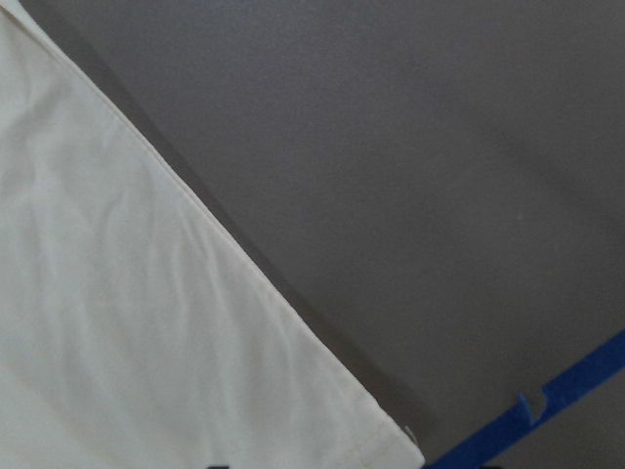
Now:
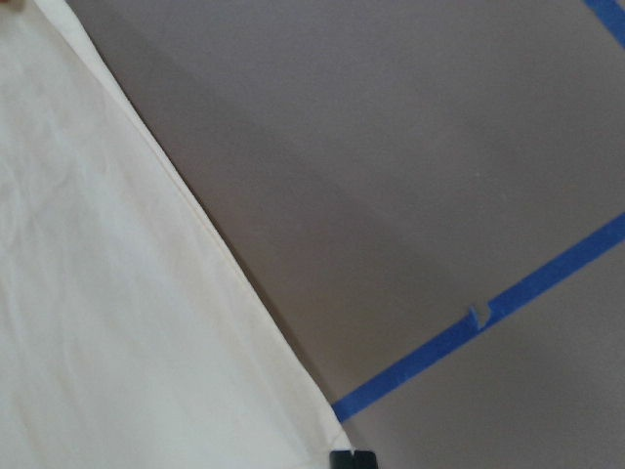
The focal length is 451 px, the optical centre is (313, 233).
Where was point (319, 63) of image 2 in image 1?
[313, 79]
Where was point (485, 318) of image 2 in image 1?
[540, 408]
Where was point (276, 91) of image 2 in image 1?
[259, 114]
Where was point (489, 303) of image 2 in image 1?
[544, 388]
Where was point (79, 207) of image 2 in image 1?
[4, 262]
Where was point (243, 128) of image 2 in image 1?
[217, 161]
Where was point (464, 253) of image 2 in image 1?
[507, 322]
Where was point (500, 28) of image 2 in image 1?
[540, 36]
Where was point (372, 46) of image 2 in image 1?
[379, 59]
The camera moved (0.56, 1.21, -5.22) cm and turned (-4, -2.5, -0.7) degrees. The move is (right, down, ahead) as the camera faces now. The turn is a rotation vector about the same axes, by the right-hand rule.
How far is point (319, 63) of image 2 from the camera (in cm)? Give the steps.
Same point in image 1: (313, 79)
Lens distortion: small
With the camera's turn undone = (313, 79) rotated by (4, 2.5, 0.7) degrees = (335, 43)
Parallax in y = 43 - 63 = -20 px
Pixels from centre = 43 - 233 = -190 px
Depth = (focal length * move down - pixels from centre * move ahead) / parallax = (451 * 1.21 - (-190) * (-5.22)) / (-20) = (545.71 - 991.8) / (-20) = -446.09 / (-20) = 22.3 cm
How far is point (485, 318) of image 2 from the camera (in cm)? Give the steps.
Same point in image 1: (540, 408)
Lens distortion: small
With the camera's turn undone = (540, 408) rotated by (4, 2.5, 0.7) degrees = (557, 379)
Parallax in x = 557 - 485 = 72 px
Pixels from centre = 557 - 313 = 244 px
Depth = (focal length * move right - pixels from centre * move ahead) / parallax = (451 * 0.56 - 244 * (-5.22)) / 72 = (252.56 - (-1273.68)) / 72 = 1526.24 / 72 = 21.2 cm
